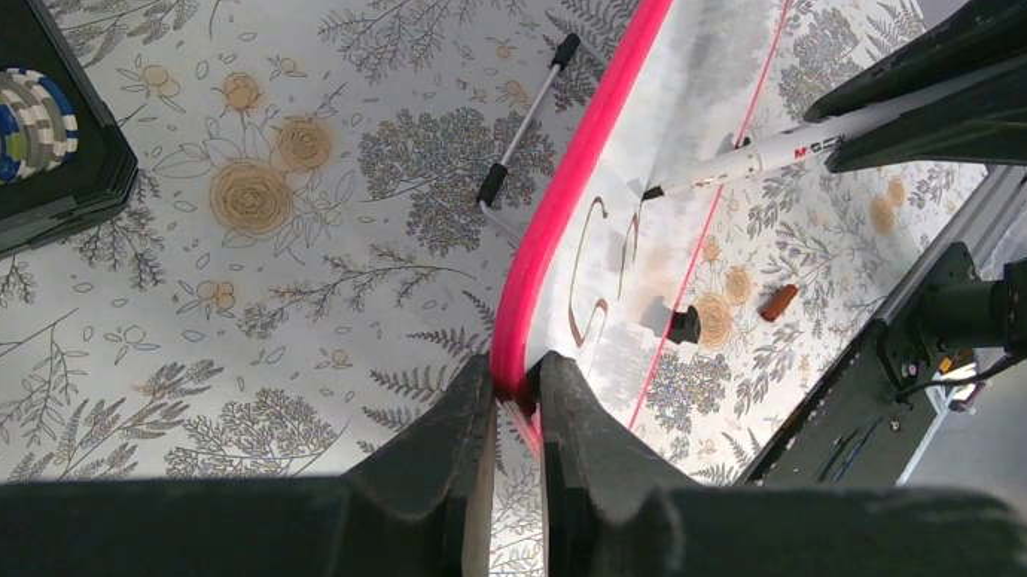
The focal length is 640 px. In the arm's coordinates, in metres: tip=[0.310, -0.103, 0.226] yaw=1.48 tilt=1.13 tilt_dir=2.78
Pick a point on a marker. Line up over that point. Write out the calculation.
Marker: pixel (808, 142)
Going straight down, the gripper lands at: (325, 391)
Offset right in the picture ≈ 0.083 m
Offset up in the picture ≈ 0.068 m
Picture right, in the arm's axes = (cos(yaw), sin(yaw)) = (cos(1.48), sin(1.48)) = (0.091, 0.996)
Picture up, in the arm's axes = (-sin(yaw), cos(yaw)) = (-0.996, 0.091)
Move = offset right × picture right + offset up × picture up = 0.083 × (0.091, 0.996) + 0.068 × (-0.996, 0.091) = (-0.060, 0.089) m
New position = tip + move = (0.310, -0.103) + (-0.060, 0.089) = (0.250, -0.014) m
Distance to move = √((-0.060)² + 0.089²) = 0.107 m
Lined up already (within 0.02 m)? 0.107 ≥ 0.02, so no
